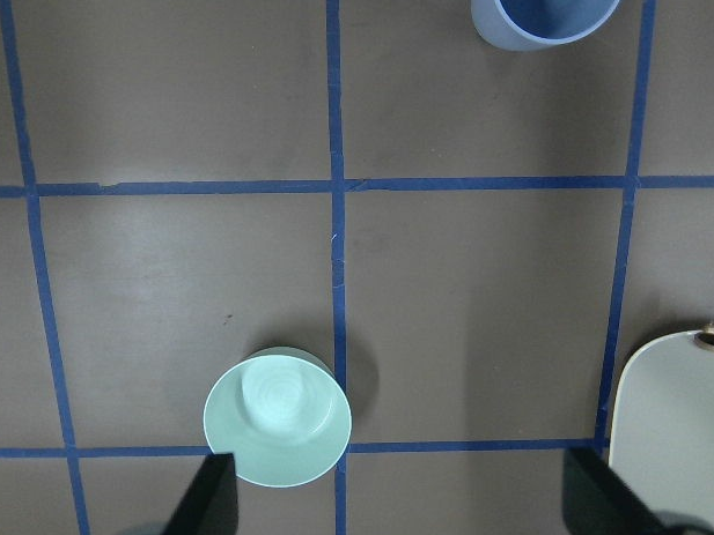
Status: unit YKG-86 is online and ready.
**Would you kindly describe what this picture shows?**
A gripper's camera looks down on a grey-brown surface marked into a grid with blue tape, with a mint-green bowl near the gripper, a blue container at the top and a white rounded object at the right edge.

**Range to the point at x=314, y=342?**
~46.2cm.

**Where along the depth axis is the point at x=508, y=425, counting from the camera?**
~48.5cm.

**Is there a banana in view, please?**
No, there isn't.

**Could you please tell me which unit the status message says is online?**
The unit that is online is YKG-86.

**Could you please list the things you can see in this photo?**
I can see a mint-green bowl, a blue cup-like container, a white object with rounded corners, lines of blue tape, and dark gripper fingers.

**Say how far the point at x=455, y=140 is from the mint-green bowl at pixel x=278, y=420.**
~28.5cm.

